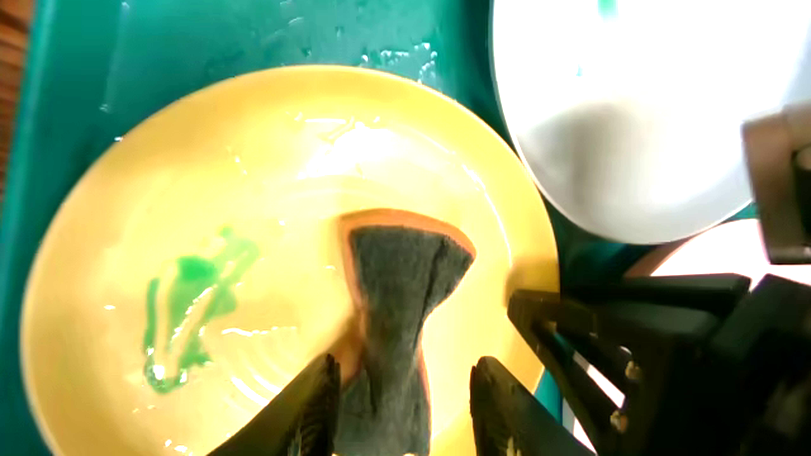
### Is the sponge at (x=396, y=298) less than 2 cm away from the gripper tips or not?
no

